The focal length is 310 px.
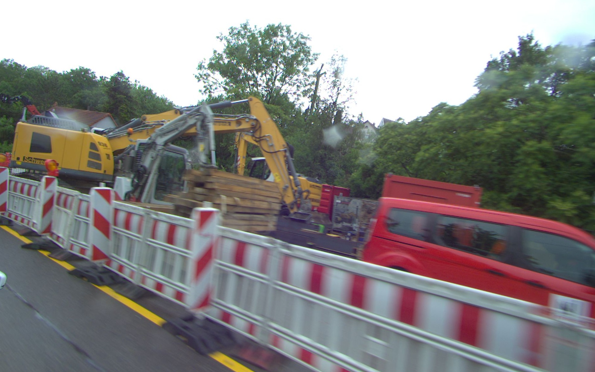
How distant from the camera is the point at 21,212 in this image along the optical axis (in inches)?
281

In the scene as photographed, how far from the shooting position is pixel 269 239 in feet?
20.8

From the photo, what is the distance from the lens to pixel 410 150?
15580 mm

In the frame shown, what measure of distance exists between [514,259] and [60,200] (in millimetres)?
7574

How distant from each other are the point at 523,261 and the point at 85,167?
1200cm

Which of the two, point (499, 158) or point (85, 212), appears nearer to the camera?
point (85, 212)

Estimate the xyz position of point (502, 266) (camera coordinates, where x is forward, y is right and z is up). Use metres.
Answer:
(4.20, 2.78, -1.05)

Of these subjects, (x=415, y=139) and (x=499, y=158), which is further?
(x=415, y=139)

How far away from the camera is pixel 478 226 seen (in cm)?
455

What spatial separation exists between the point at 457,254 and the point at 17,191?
949 centimetres

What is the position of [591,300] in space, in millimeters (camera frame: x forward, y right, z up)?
(3623, 3473, -1295)

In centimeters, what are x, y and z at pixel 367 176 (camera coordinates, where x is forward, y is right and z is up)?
(2036, 454, 59)

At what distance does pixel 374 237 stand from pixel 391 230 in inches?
12.5

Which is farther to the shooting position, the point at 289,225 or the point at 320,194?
the point at 320,194

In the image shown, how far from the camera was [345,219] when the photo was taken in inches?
668

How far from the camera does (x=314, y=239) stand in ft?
23.9

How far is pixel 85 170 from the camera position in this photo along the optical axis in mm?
10524

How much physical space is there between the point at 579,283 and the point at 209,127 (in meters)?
6.86

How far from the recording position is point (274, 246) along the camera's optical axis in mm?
7908

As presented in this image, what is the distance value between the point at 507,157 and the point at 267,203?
410 inches

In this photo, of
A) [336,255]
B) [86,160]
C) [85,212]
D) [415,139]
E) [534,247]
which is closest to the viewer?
[534,247]

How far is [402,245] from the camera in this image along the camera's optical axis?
16.3 ft

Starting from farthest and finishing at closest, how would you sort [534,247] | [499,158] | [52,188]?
[499,158] → [52,188] → [534,247]
